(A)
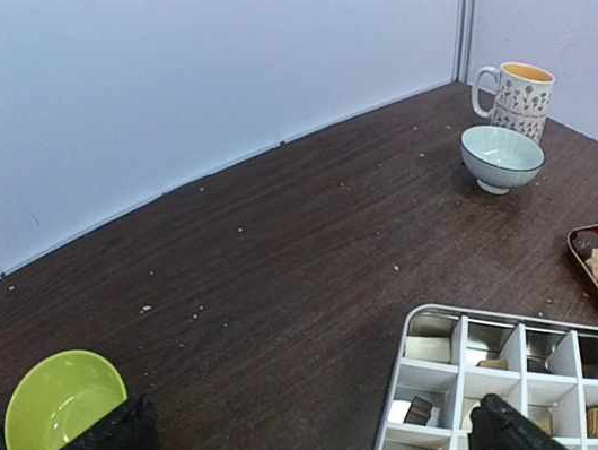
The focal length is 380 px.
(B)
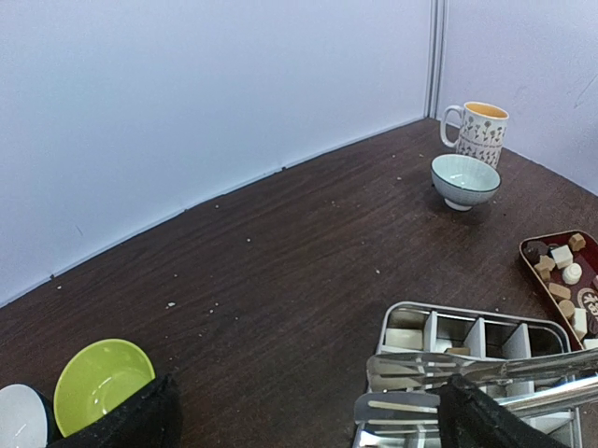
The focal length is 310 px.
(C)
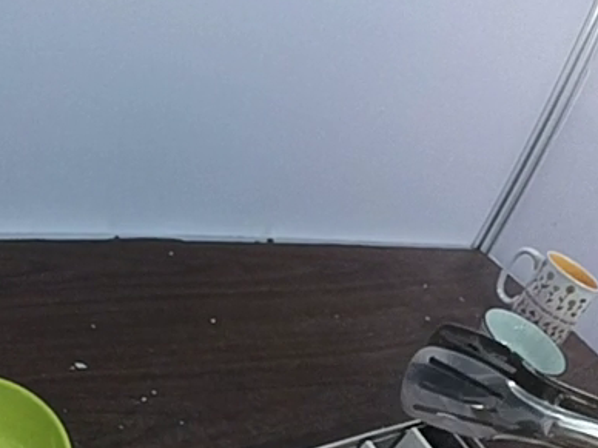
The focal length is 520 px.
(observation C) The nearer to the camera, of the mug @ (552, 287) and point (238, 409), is point (238, 409).
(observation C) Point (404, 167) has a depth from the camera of 74.6 cm.
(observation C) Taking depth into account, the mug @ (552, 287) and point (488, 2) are 40.0 cm apart.
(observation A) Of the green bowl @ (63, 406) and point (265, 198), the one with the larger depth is point (265, 198).
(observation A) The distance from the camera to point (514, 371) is 21.7 cm.
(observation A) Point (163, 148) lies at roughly 49.7 cm from the camera.
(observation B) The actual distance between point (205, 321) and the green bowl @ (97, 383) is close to 14.0 cm.
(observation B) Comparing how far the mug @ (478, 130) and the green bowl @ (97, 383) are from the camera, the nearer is the green bowl.
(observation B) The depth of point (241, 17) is 41.2 cm.
